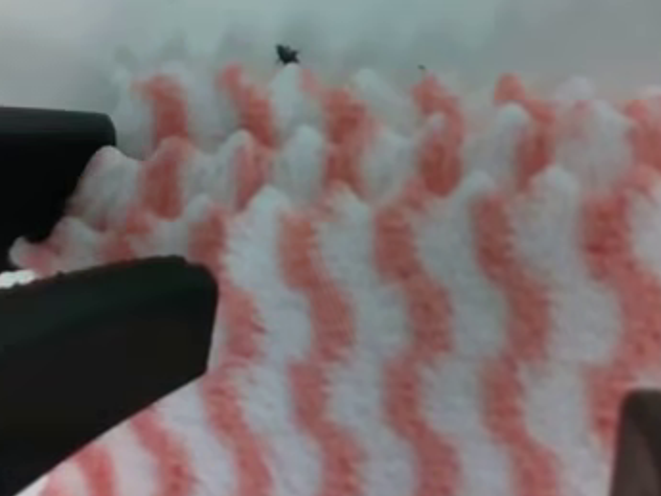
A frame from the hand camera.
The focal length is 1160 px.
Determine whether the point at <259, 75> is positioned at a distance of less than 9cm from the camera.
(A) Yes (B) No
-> B
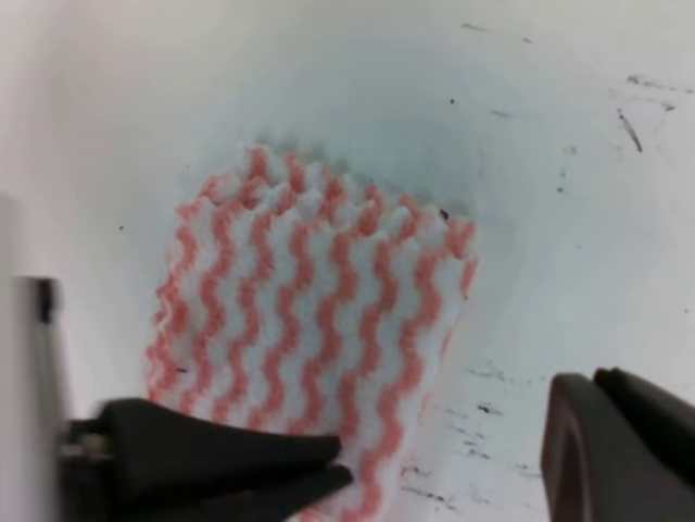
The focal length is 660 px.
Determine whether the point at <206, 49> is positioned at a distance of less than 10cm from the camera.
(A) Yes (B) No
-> B
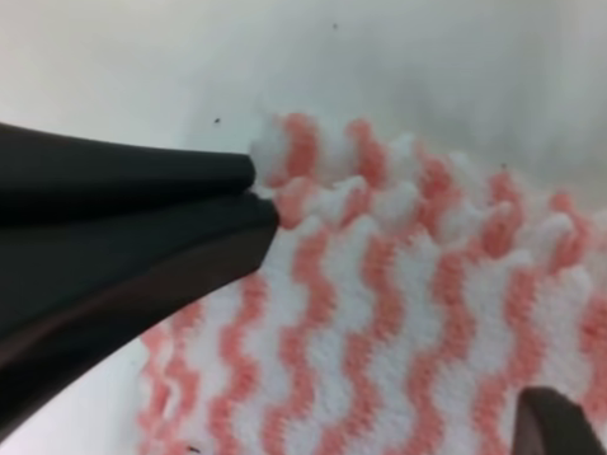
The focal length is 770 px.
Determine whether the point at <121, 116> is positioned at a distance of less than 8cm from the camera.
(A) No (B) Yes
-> A
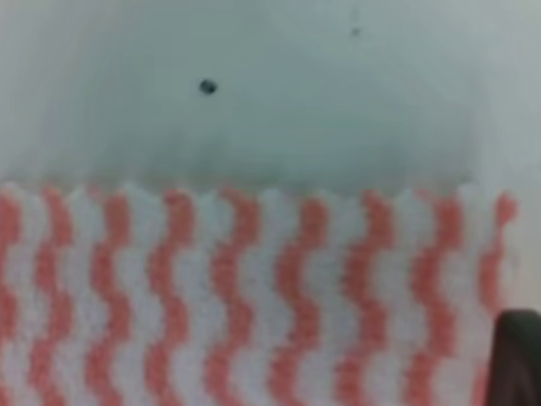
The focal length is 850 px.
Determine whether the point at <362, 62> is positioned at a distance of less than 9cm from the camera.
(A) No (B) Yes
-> A
